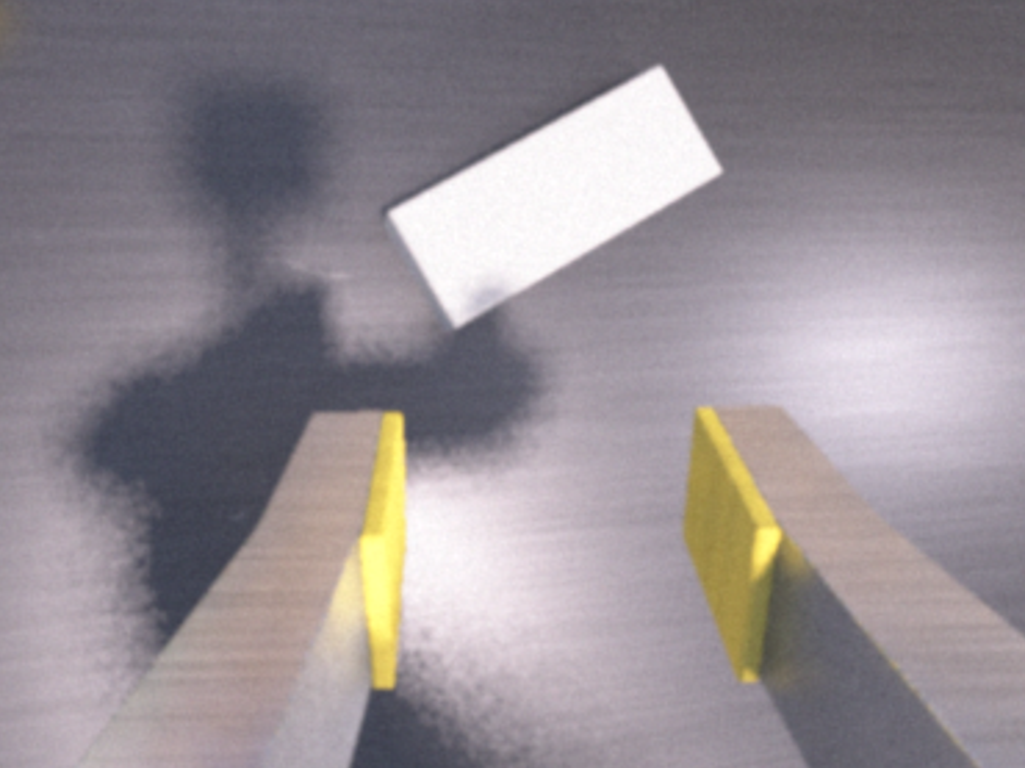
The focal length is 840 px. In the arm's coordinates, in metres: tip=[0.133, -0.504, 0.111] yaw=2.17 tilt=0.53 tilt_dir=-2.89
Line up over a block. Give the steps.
Block: at (549, 198)
Where the gripper would land: (412, 431)
Error right in the picture ≈ 0.038 m
Error up in the picture ≈ 0.068 m
Picture right, in the arm's axes = (cos(yaw), sin(yaw)) = (cos(2.17), sin(2.17)) = (-0.564, 0.826)
Picture up, in the arm's axes = (-sin(yaw), cos(yaw)) = (-0.826, -0.564)
Move = error right × picture right + error up × picture up = 0.038 × (-0.564, 0.826) + 0.068 × (-0.826, -0.564) = (-0.078, -0.007) m
Goal = tip + move = (0.133, -0.504) + (-0.078, -0.007) = (0.055, -0.511) m
Distance to move = √((-0.078)² + (-0.007)²) = 0.078 m
Lined up already (within 0.02 m)? 0.078 ≥ 0.02, so no
